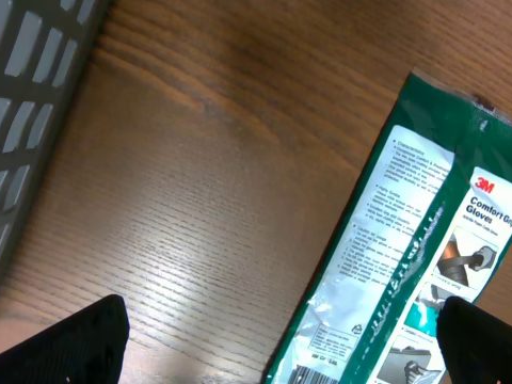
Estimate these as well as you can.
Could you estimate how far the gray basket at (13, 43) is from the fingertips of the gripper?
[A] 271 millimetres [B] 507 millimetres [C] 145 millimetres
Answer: [C] 145 millimetres
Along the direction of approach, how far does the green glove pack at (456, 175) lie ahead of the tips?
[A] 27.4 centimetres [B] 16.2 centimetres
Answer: [B] 16.2 centimetres
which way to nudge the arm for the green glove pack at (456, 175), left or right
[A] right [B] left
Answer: [A] right
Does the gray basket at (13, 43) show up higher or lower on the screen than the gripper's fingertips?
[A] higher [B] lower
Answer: [A] higher
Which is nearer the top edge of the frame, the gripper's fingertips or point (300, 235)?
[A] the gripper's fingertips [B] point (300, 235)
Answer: [B] point (300, 235)
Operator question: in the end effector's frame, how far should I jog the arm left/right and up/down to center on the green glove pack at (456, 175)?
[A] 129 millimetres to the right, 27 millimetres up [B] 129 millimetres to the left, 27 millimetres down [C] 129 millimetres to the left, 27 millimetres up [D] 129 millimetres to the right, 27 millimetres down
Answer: [D] 129 millimetres to the right, 27 millimetres down
